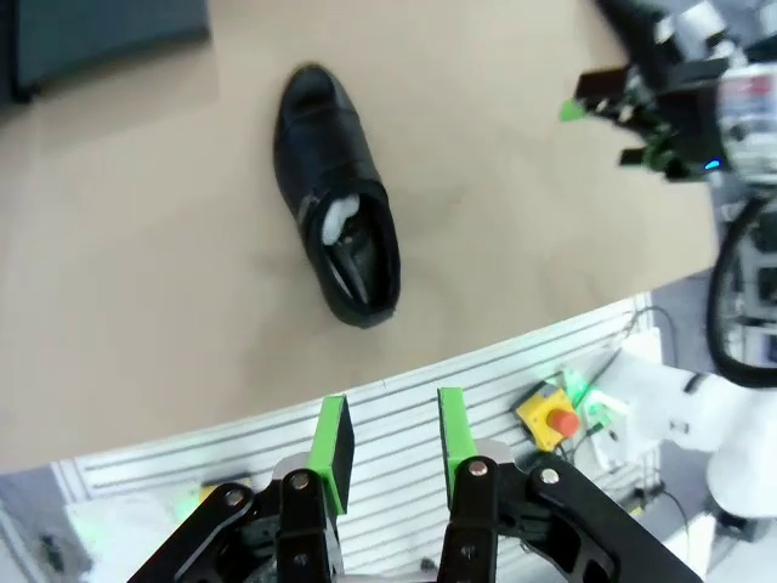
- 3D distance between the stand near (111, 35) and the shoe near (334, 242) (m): 0.315
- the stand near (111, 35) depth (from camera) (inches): 12.3
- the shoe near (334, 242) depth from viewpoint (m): 0.386
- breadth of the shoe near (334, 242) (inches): 3.4
